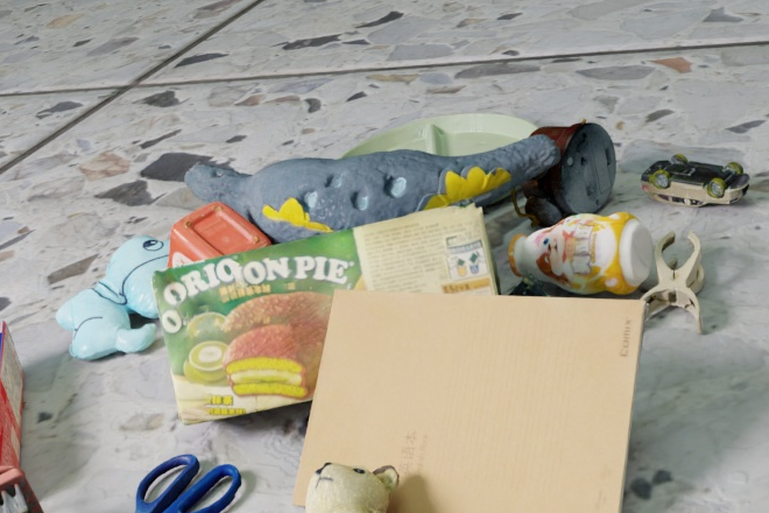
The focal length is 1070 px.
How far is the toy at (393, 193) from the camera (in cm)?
92.0
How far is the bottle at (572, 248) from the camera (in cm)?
83.8
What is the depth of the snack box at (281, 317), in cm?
77.1
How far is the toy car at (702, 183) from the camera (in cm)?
92.8
